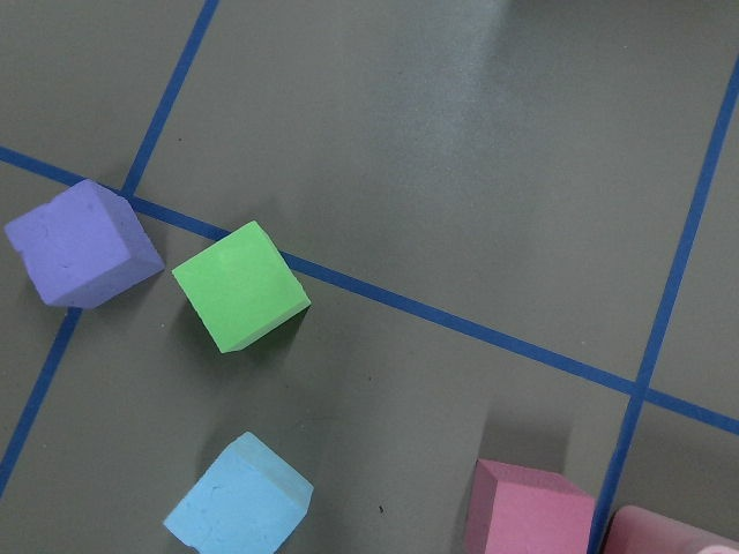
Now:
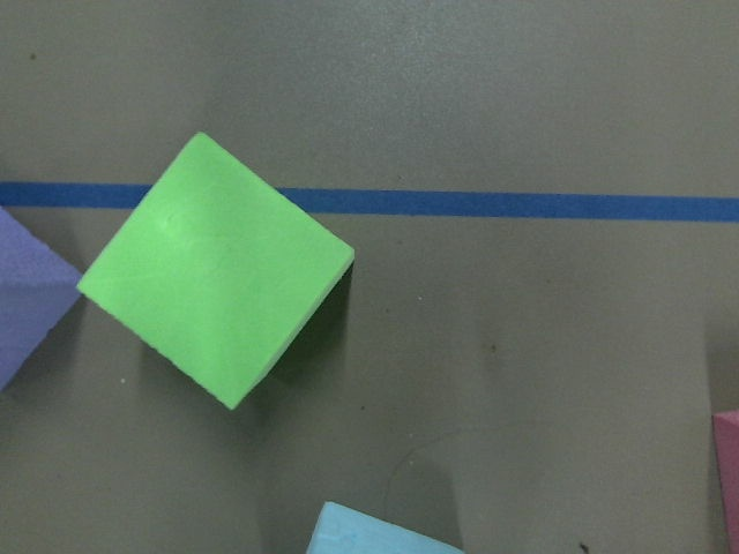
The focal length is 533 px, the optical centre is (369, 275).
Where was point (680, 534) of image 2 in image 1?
[438, 521]
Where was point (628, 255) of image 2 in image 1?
[460, 353]
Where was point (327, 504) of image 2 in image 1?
[247, 432]
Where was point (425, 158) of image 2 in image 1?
[368, 263]
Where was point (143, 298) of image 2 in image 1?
[200, 287]
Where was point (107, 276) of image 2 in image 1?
[187, 271]
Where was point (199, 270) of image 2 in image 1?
[230, 283]
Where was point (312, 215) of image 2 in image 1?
[295, 274]
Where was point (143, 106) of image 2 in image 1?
[229, 184]
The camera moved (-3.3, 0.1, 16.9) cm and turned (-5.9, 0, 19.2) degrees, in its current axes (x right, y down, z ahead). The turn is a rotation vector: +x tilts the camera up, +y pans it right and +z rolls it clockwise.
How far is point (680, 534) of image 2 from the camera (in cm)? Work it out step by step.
Same point in image 1: (438, 521)
Lens distortion: small
Corrected for the turn = (438, 521) rotated by (5.9, 0, -19.2) degrees = (501, 424)
Parallax in x = 501 - 680 = -179 px
Pixels from centre = 501 - 369 = 132 px
Depth = (focal length * move right - pixels from centre * move ahead) / parallax = (533 * (-3.3) - 132 * 16.9) / (-179) = (-1758.9 - 2230.8) / (-179) = -3989.7 / (-179) = 22.3 cm
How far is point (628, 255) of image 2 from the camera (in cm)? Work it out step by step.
Same point in image 1: (460, 353)
Lens distortion: small
Corrected for the turn = (460, 353) rotated by (5.9, 0, -19.2) degrees = (471, 265)
Parallax in x = 471 - 628 = -157 px
Pixels from centre = 471 - 369 = 102 px
Depth = (focal length * move right - pixels from centre * move ahead) / parallax = (533 * (-3.3) - 102 * 16.9) / (-157) = (-1758.9 - 1723.8) / (-157) = -3482.7 / (-157) = 22.2 cm
